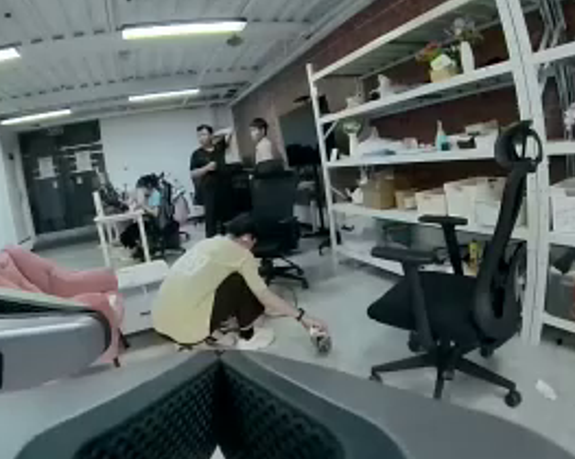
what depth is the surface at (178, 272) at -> 1.847 m
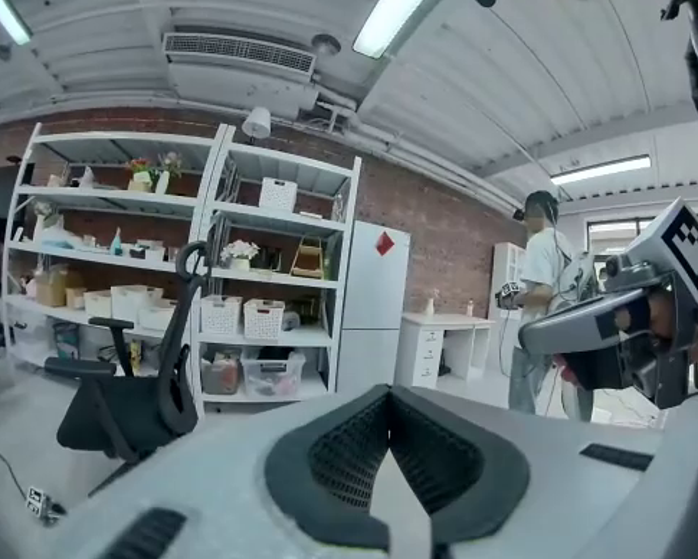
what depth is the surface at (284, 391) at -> 1.489 m
